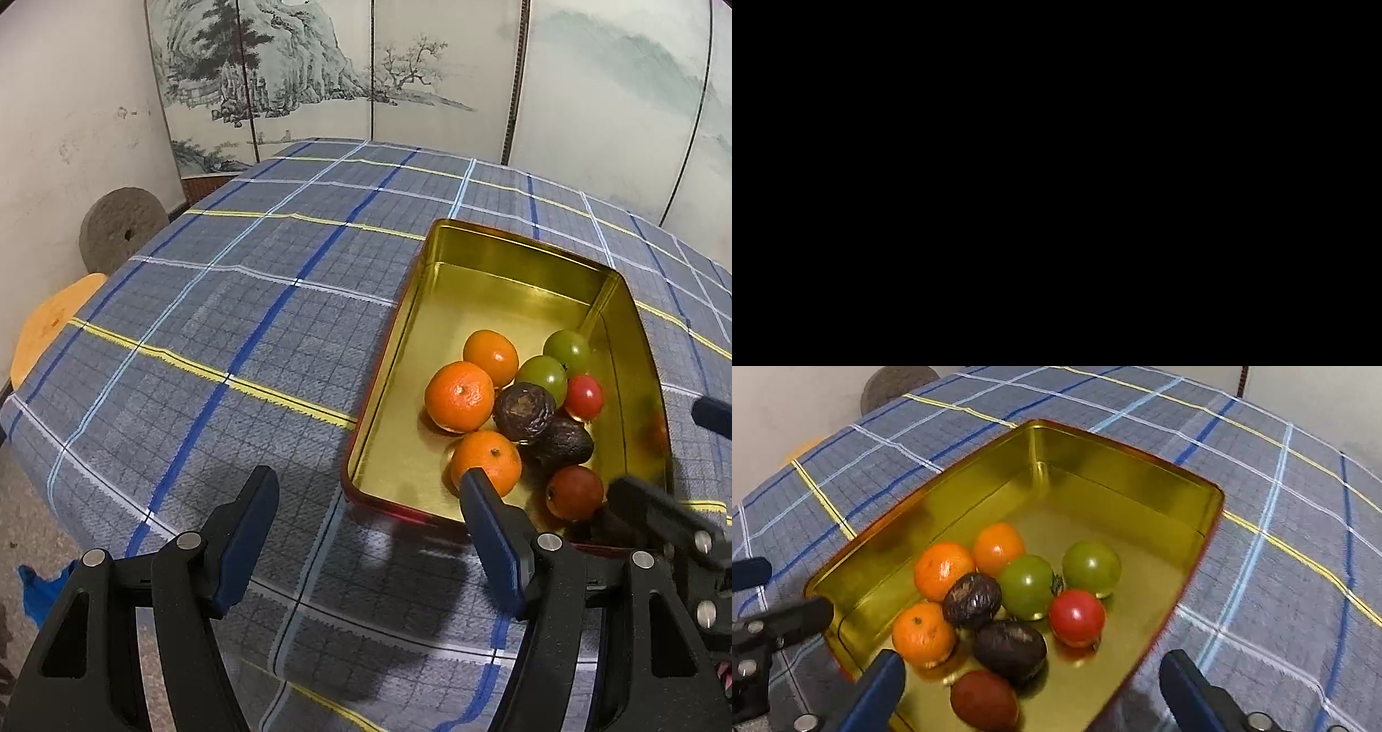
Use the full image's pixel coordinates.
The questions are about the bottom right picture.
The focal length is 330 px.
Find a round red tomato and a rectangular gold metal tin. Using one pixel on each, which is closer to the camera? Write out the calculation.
Round red tomato: at (1077, 617), depth ≈ 17.0 cm
Rectangular gold metal tin: at (1119, 475), depth ≈ 25.4 cm
Compare the depths: 17.0 < 25.4
Closer to the camera: round red tomato
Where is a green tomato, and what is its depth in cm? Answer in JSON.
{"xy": [1028, 586], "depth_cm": 17.9}
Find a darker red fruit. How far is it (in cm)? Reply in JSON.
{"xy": [984, 700], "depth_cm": 14.4}
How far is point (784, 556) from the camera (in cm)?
25.9
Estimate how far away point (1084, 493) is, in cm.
27.1
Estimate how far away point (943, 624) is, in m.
0.17
